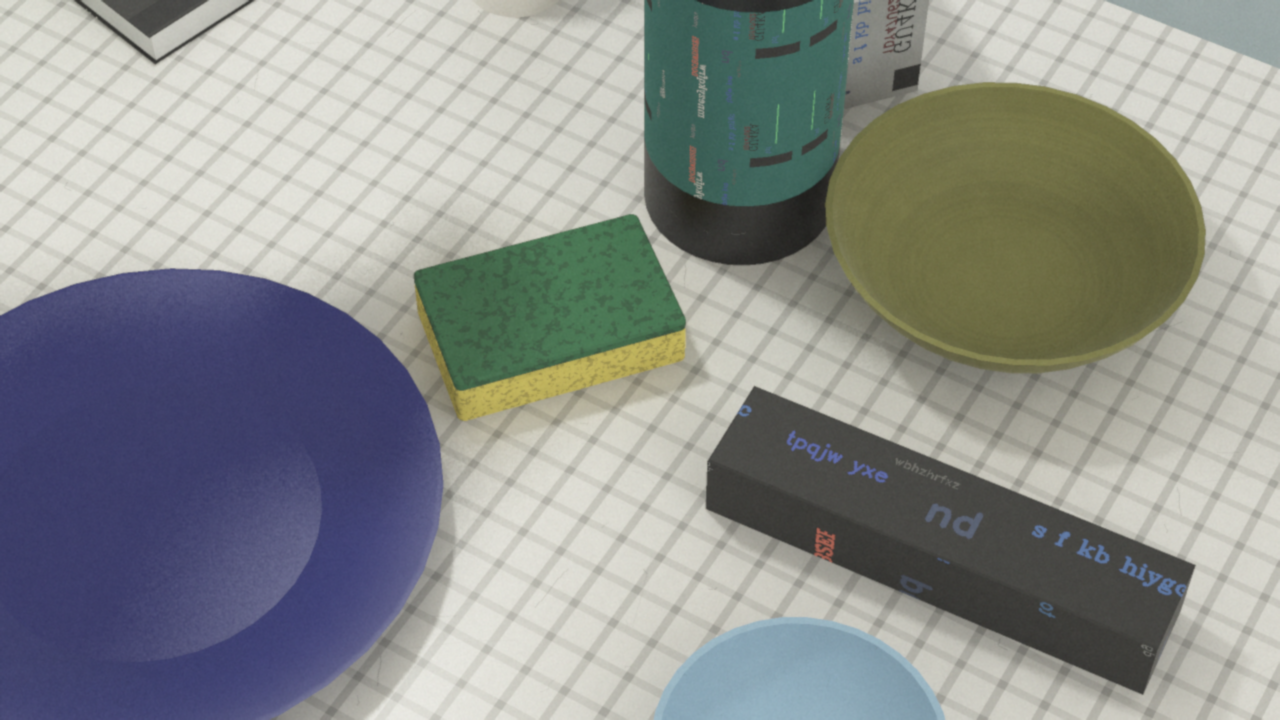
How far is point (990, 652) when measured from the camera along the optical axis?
95.1 centimetres

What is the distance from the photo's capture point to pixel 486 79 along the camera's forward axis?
3.769 ft

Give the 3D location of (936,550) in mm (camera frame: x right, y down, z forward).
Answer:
(116, 75, 938)

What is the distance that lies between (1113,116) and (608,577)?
0.315 m

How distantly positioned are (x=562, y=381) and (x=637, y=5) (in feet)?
0.803

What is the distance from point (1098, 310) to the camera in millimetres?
1053

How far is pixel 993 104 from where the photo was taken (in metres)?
1.088

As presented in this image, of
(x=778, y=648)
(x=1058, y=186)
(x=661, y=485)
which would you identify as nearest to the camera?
(x=778, y=648)

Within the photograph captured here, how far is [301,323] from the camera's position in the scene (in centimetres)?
103.4

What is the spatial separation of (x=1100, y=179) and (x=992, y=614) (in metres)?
0.236

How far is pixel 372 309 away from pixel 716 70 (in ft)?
0.637

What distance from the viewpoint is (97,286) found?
104.3 cm

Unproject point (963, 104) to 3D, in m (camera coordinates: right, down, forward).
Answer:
(0.147, -0.116, 1.086)

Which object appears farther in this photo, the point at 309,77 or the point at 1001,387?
the point at 309,77

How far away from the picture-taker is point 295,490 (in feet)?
3.264

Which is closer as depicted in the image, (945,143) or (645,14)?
(645,14)

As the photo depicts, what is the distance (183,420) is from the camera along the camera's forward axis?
1.017m
